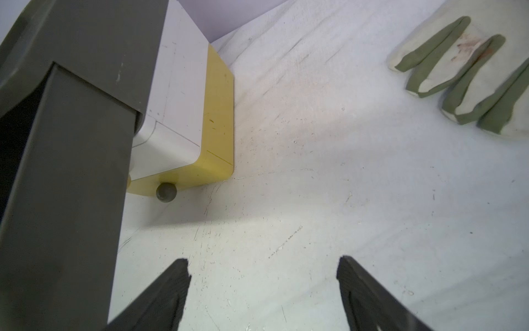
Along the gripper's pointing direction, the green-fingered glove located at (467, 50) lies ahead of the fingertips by sixteen centimetres.
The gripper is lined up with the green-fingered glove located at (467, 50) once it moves twenty-two centimetres to the right and ten centimetres up.
